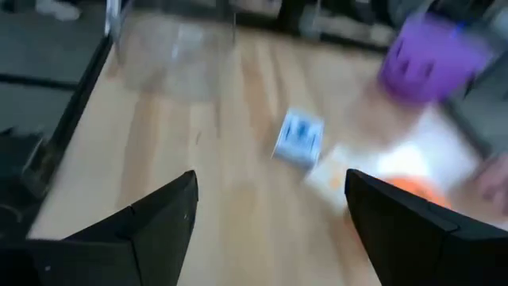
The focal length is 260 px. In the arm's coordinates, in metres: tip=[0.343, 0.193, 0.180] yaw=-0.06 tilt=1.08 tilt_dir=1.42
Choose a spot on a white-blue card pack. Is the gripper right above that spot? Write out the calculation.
White-blue card pack: pixel (298, 143)
Spot straight below the gripper: below the image
Gap right in the image ~ 0.089 m
Gap up in the image ~ 0.191 m
Image right, in the arm's axes = (cos(yaw), sin(yaw)) = (cos(-0.06), sin(-0.06)) = (0.998, -0.060)
Image up, in the arm's axes = (-sin(yaw), cos(yaw)) = (0.060, 0.998)
Move = gap right * image right + gap up * image up = 0.089 * (0.998, -0.060) + 0.191 * (0.060, 0.998) = (0.100, 0.185) m
Target = tip + move = (0.343, 0.193) + (0.100, 0.185) = (0.443, 0.378) m
Length of the move = sqrt(0.100**2 + 0.185**2) = 0.210 m
Lined up (within 0.02 m)? 0.210 >= 0.02, so no
